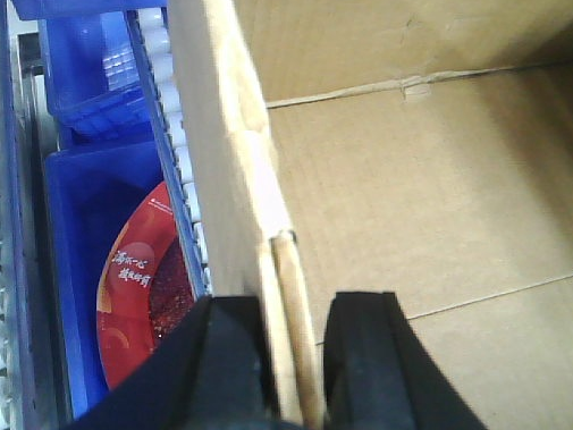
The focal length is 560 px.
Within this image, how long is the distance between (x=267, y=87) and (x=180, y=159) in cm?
14.2

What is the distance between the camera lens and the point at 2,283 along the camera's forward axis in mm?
395

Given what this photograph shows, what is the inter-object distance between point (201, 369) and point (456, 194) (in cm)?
28.5

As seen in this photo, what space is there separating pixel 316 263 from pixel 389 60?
13.1cm

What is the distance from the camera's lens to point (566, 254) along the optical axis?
339mm

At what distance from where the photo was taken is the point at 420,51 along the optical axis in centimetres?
33.3

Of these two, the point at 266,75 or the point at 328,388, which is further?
the point at 266,75

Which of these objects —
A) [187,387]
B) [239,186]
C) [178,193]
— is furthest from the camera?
[178,193]

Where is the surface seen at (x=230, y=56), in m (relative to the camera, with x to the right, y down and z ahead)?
(-0.011, -0.032, 0.110)

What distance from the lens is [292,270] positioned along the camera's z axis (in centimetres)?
9.6

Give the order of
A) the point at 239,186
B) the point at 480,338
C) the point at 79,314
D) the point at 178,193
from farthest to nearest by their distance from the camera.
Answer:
the point at 79,314 → the point at 178,193 → the point at 480,338 → the point at 239,186

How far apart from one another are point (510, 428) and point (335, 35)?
0.729 feet

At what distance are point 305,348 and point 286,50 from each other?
0.758ft

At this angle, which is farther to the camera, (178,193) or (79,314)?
(79,314)

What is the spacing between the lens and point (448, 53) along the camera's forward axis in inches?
13.56

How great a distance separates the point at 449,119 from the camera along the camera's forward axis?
360 mm

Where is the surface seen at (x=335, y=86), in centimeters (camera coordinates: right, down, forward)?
(3.0, -7.9, 34.3)

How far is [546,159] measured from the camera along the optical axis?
366 millimetres

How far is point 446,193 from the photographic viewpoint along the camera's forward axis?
342mm

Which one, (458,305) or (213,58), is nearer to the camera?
(213,58)

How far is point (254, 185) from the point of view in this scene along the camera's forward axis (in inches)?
3.97

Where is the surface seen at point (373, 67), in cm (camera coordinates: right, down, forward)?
(5.3, -8.9, 33.5)

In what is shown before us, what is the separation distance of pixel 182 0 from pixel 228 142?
0.07 meters
